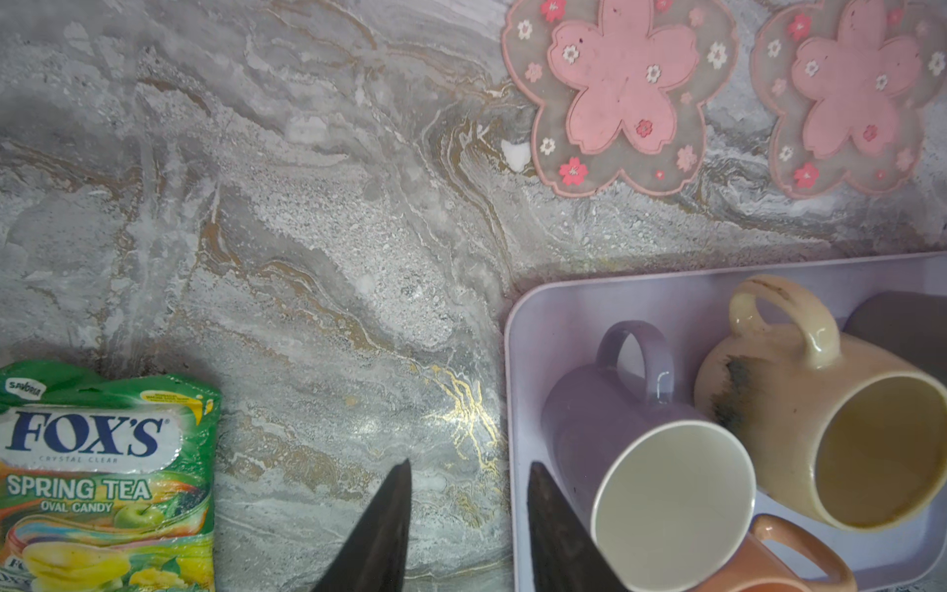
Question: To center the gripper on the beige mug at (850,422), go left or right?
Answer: right

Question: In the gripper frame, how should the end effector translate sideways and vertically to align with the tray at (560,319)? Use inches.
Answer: 2.6 inches right / 1.3 inches down

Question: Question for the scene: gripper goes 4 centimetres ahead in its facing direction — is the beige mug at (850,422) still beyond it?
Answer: yes

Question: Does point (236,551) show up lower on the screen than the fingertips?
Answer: yes

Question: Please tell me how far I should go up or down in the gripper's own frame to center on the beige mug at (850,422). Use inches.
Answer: 2.8 inches down

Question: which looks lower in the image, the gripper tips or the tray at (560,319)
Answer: the gripper tips

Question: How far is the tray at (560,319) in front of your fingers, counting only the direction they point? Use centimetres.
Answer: about 13.6 centimetres

